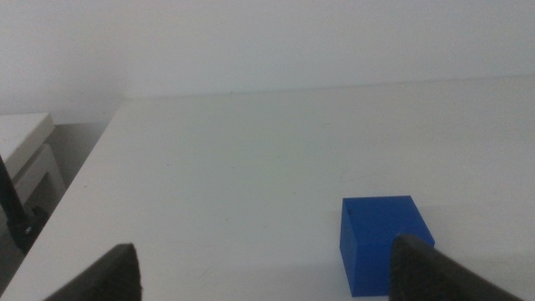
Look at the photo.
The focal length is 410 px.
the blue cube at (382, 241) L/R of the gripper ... right
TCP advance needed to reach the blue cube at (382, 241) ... 13 cm
